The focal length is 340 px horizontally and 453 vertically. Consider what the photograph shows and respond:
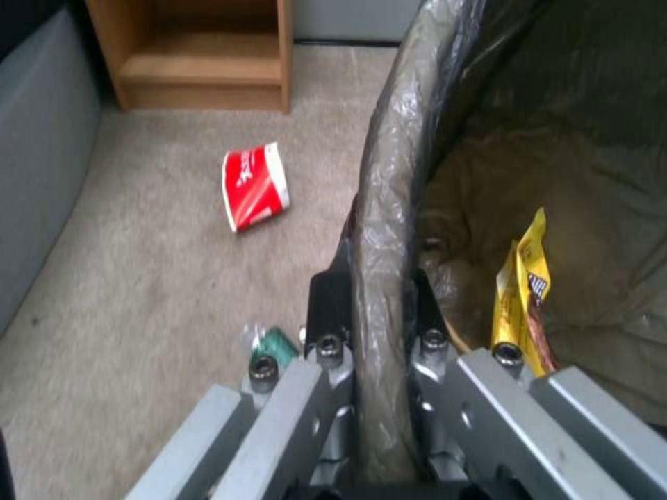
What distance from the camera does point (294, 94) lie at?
87.1 centimetres

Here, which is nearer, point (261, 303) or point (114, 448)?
point (114, 448)

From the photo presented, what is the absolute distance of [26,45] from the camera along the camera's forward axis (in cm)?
53.0

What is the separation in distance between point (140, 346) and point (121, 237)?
0.171 meters

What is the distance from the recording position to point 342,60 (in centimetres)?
97.8

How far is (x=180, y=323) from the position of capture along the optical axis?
0.508 metres

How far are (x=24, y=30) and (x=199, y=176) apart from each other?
30.1cm

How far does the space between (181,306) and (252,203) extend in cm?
16.9

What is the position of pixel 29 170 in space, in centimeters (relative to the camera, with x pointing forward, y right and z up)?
(50.4, -45.0, 9.3)

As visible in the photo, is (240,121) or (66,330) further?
(240,121)

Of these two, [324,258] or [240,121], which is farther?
[240,121]

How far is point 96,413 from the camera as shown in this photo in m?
0.436

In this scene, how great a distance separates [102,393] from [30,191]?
257 mm

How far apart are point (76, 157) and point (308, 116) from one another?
46.5cm

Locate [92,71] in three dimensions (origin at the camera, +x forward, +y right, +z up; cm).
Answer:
(73.1, -52.0, 29.4)

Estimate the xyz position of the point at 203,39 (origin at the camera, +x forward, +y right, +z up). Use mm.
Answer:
(872, -335, 410)

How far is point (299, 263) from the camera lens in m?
0.577

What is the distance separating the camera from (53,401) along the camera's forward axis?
436 millimetres

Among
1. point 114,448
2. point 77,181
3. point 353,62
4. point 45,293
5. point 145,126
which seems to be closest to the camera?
point 114,448

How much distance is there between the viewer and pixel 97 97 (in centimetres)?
75.7

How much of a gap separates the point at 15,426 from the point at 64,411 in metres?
0.051

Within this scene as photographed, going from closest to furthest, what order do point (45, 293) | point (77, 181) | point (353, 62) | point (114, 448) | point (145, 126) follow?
point (114, 448), point (45, 293), point (77, 181), point (145, 126), point (353, 62)

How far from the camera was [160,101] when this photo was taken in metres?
0.811
